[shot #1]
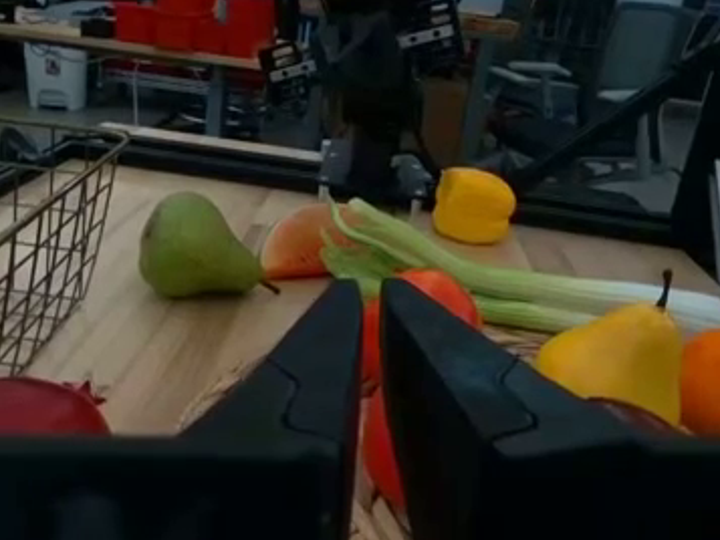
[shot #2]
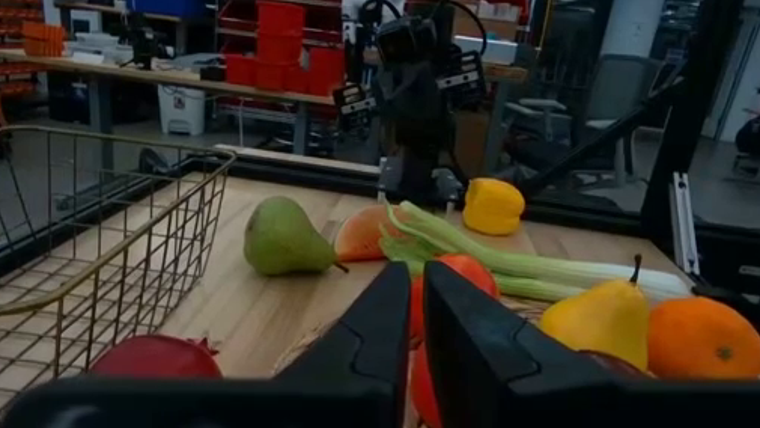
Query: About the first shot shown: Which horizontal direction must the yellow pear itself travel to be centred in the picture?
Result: left
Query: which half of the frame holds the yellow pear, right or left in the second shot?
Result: right
